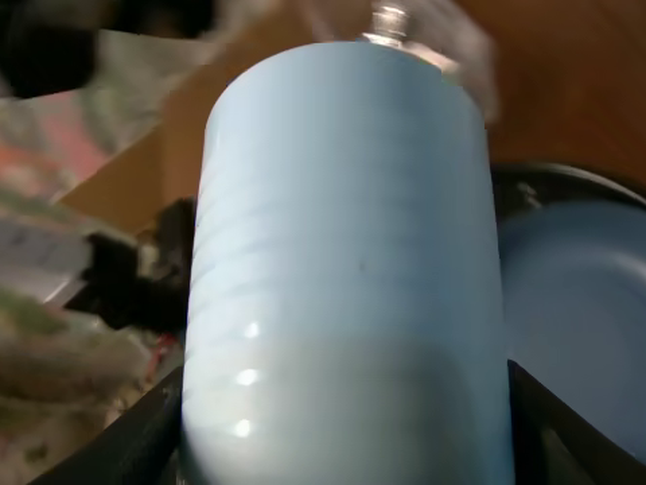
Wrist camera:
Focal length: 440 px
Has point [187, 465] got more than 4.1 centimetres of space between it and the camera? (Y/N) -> Y
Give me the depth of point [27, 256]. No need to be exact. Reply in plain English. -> Roughly 44 centimetres from the viewpoint.
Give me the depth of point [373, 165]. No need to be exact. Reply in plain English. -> About 7 centimetres from the camera.
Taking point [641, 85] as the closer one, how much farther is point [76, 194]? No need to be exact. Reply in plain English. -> Just about 65 centimetres.
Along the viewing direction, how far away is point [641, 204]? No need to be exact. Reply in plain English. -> The camera is 34 centimetres from point [641, 204].
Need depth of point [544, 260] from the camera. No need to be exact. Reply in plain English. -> The depth is 37 centimetres.
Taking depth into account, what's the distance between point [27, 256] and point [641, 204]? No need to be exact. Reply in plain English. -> Straight line: 56 centimetres.
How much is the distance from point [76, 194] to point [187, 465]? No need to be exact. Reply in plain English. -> I'd say 113 centimetres.
